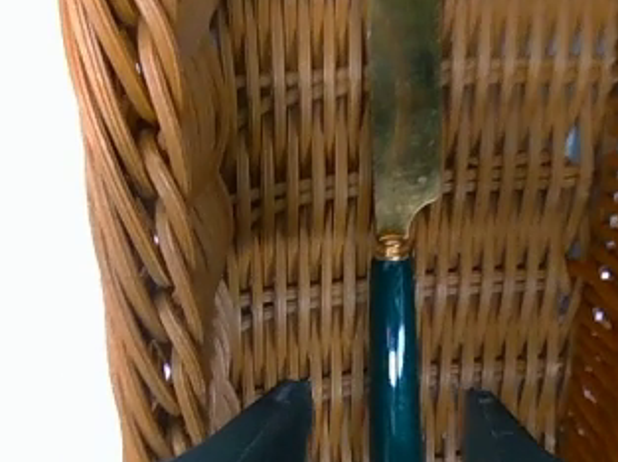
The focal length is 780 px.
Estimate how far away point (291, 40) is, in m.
0.163
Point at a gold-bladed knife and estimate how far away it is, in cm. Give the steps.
Pixel: (405, 72)
Edge pixels: (374, 186), (441, 186)
Apparent size = 441 - 374 = 67 px
Actual size ≈ 1.5 cm
Depth = focal length · actual size / apparent size = 780 · 1.5 / 67 = 17.5 cm
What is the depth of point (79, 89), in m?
0.112
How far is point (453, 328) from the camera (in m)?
0.197
